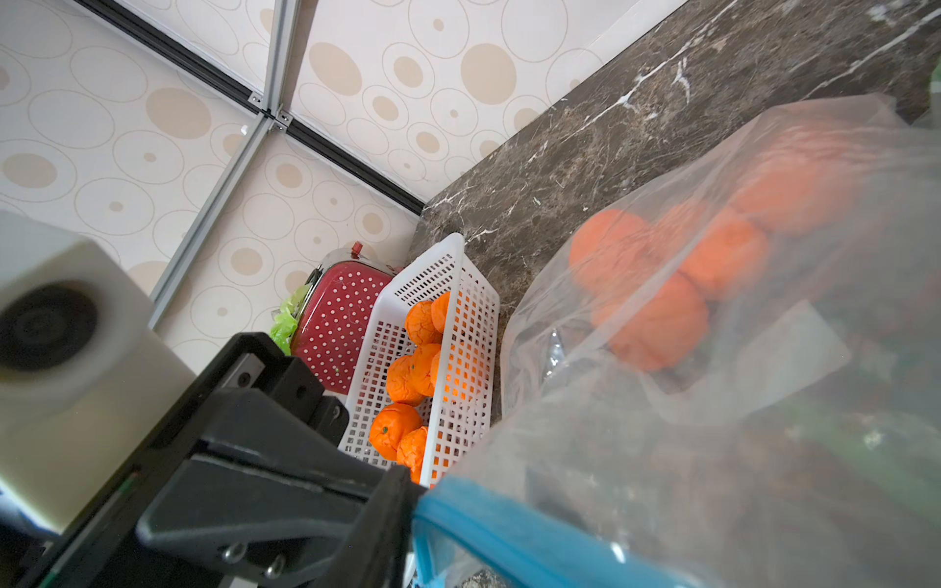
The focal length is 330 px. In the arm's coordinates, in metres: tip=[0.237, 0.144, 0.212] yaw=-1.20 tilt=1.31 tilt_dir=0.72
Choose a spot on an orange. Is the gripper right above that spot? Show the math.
Orange: pixel (397, 421)
Spot straight below the gripper: (471, 479)
Error right in the picture ≈ -0.329 m
Error up in the picture ≈ 0.130 m
Picture right, in the arm's axes = (cos(yaw), sin(yaw)) = (cos(-1.20), sin(-1.20)) = (0.362, -0.932)
Picture up, in the arm's axes = (-sin(yaw), cos(yaw)) = (0.932, 0.362)
Move = error right × picture right + error up × picture up = -0.329 × (0.362, -0.932) + 0.130 × (0.932, 0.362) = (0.002, 0.354) m
New position = tip + move = (0.237, 0.144) + (0.002, 0.354) = (0.239, 0.498) m
Distance to move = √(0.002² + 0.354²) = 0.354 m
Lined up (within 0.02 m)? 0.354 ≥ 0.02, so no
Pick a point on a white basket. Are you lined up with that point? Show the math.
White basket: pixel (456, 413)
Spot straight below the gripper: (471, 479)
Error right in the picture ≈ -0.188 m
Error up in the picture ≈ 0.101 m
Picture right, in the arm's axes = (cos(yaw), sin(yaw)) = (cos(-1.20), sin(-1.20)) = (0.362, -0.932)
Picture up, in the arm's axes = (-sin(yaw), cos(yaw)) = (0.932, 0.362)
Move = error right × picture right + error up × picture up = -0.188 × (0.362, -0.932) + 0.101 × (0.932, 0.362) = (0.026, 0.212) m
New position = tip + move = (0.237, 0.144) + (0.026, 0.212) = (0.263, 0.356) m
Distance to move = √(0.026² + 0.212²) = 0.214 m
Lined up (within 0.02 m)? 0.214 ≥ 0.02, so no
